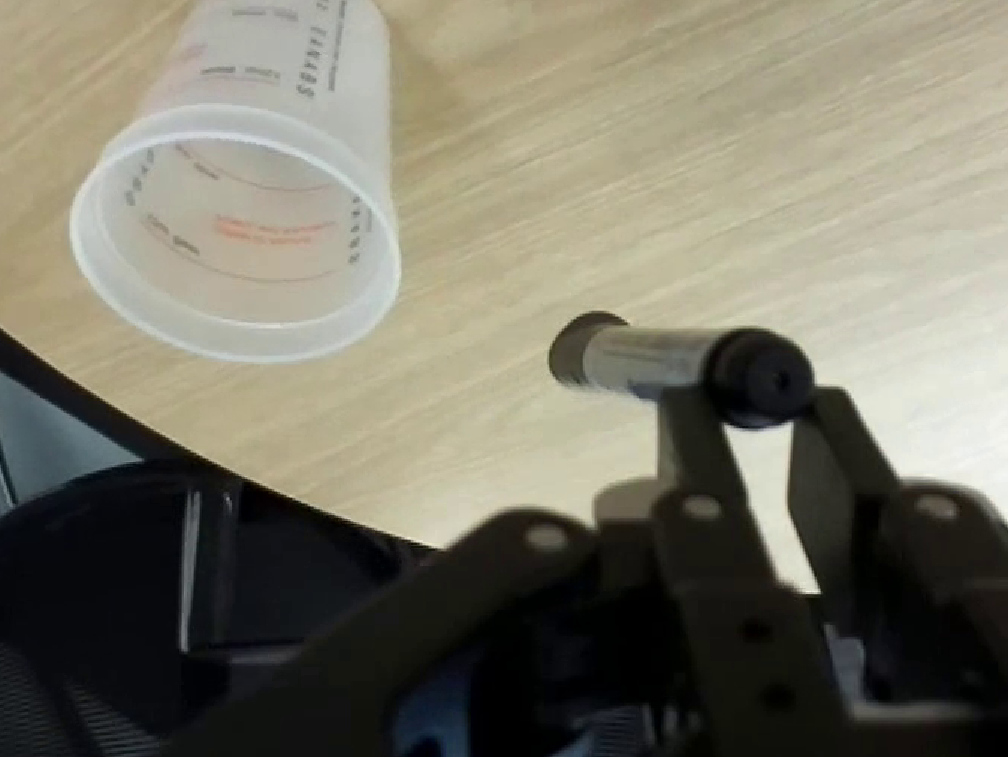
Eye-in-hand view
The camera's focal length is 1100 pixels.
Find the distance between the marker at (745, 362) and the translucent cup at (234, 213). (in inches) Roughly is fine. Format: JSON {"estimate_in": 10}
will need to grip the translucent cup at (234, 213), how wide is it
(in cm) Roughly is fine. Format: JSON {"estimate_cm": 8}
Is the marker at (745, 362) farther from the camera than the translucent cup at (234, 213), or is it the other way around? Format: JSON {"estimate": "translucent cup"}
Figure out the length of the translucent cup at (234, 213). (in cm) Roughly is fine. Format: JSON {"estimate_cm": 13}
